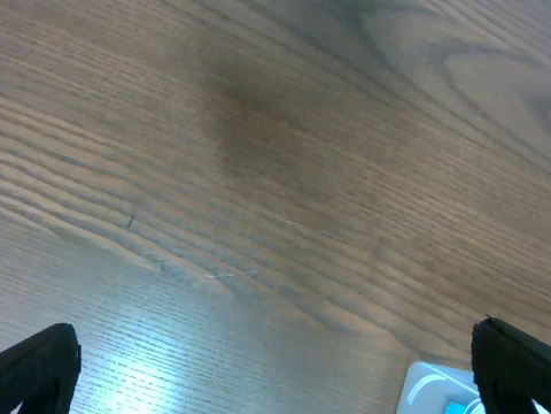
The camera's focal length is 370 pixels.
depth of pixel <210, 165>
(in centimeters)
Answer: 29.2 centimeters.
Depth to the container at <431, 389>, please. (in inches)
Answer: 12.1 inches.
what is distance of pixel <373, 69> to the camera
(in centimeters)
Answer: 31.5 centimeters.
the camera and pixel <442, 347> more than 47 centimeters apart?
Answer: No.
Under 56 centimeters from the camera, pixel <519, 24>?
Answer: Yes.
